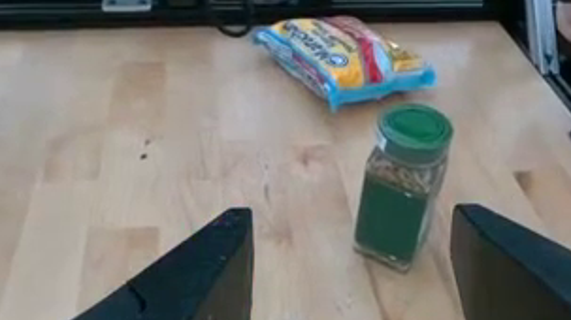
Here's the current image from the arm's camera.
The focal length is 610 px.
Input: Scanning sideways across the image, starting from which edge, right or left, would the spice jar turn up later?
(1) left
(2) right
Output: (1) left
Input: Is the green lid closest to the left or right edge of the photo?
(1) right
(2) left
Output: (1) right
